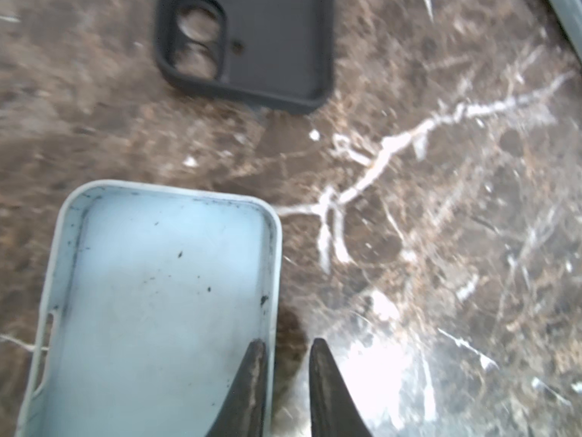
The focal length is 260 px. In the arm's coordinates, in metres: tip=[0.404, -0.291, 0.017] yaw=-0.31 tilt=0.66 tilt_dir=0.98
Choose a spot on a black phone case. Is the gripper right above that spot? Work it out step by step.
Black phone case: at (272, 47)
Where the gripper would land: (281, 348)
Offset right in the image ~ -0.005 m
Offset up in the image ~ 0.118 m
Image right, in the arm's axes = (cos(yaw), sin(yaw)) = (cos(-0.31), sin(-0.31)) = (0.952, -0.305)
Image up, in the arm's axes = (-sin(yaw), cos(yaw)) = (0.305, 0.952)
Move = offset right * image right + offset up * image up = -0.005 * (0.952, -0.305) + 0.118 * (0.305, 0.952) = (0.031, 0.114) m
New position = tip + move = (0.404, -0.291) + (0.031, 0.114) = (0.435, -0.177) m
Distance to move = sqrt(0.031**2 + 0.114**2) = 0.118 m
Lined up (within 0.02 m)? 0.118 >= 0.02, so no
